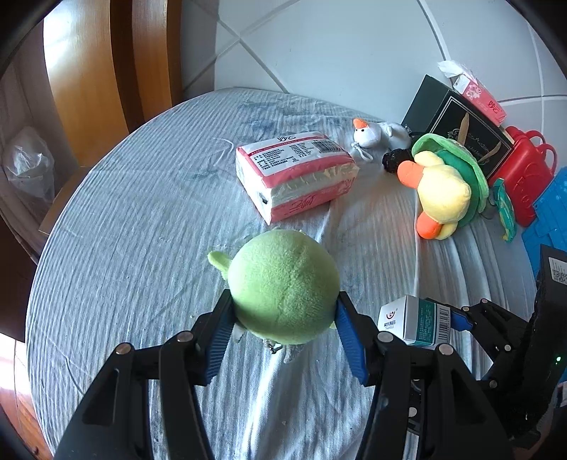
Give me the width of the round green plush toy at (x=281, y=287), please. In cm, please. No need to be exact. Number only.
6
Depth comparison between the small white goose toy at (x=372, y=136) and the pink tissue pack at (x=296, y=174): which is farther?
small white goose toy
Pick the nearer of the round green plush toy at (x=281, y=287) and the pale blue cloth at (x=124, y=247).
round green plush toy
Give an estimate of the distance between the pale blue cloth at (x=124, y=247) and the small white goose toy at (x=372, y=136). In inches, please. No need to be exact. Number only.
16
